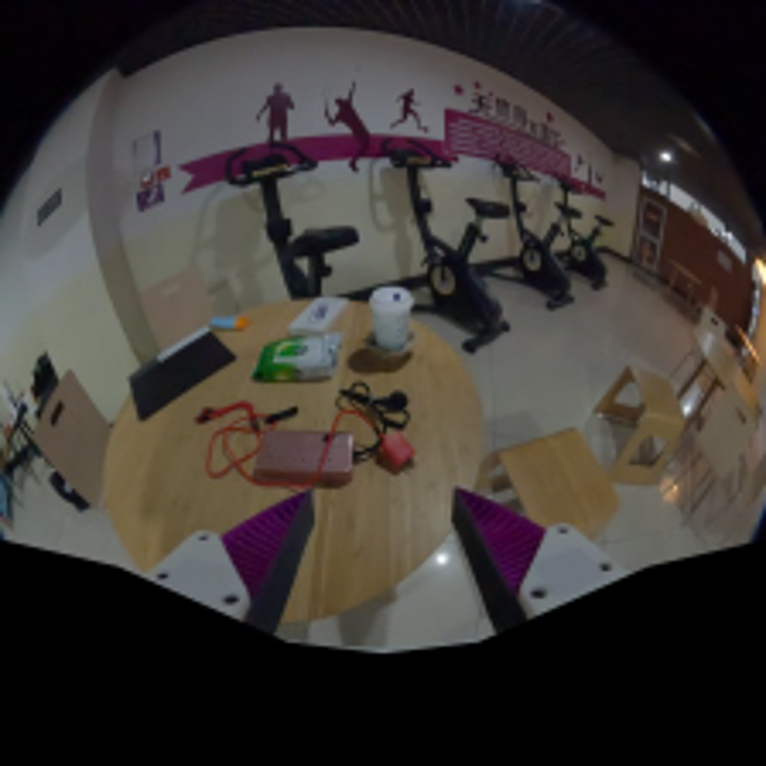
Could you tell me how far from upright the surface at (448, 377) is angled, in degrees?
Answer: 90 degrees.
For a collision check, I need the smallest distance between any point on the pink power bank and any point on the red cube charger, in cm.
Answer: 4 cm.
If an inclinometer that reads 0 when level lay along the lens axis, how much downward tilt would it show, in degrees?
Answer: 42 degrees.
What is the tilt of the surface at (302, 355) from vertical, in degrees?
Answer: 86 degrees.
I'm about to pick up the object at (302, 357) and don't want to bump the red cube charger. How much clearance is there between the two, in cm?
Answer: 19 cm.
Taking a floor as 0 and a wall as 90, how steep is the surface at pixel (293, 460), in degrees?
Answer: 3 degrees.
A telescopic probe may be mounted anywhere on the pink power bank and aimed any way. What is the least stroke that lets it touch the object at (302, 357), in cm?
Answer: 18 cm.
